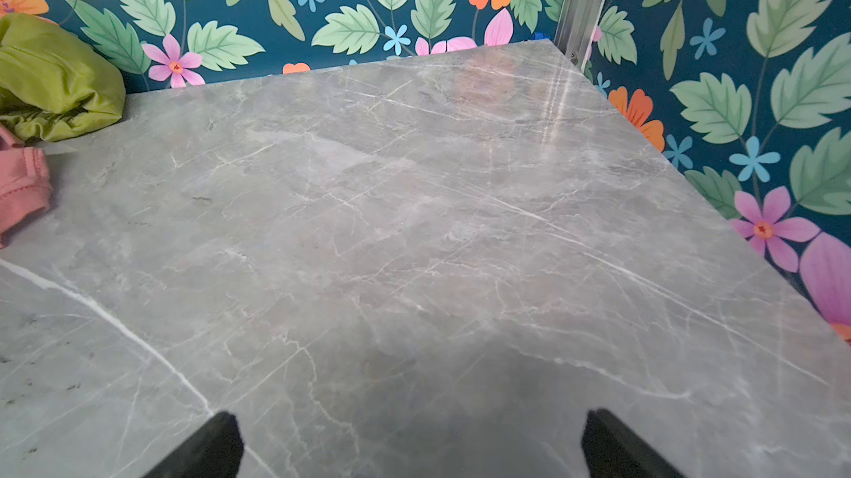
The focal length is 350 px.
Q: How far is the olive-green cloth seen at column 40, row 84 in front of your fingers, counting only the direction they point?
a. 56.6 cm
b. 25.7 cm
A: b
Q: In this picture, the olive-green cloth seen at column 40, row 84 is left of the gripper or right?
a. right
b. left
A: b
